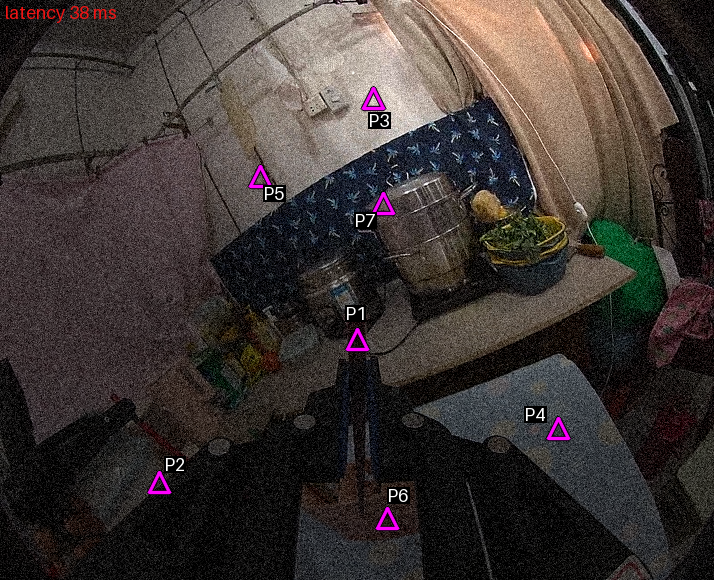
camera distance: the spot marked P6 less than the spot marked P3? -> Yep.
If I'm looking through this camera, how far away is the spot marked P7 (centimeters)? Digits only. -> 69.6
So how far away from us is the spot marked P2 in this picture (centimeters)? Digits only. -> 38.0
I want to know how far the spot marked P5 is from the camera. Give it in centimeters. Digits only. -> 113.8
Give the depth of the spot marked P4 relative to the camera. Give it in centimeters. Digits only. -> 31.7
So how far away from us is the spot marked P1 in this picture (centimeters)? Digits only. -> 10.6
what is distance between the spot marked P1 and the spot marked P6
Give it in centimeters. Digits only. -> 32.5
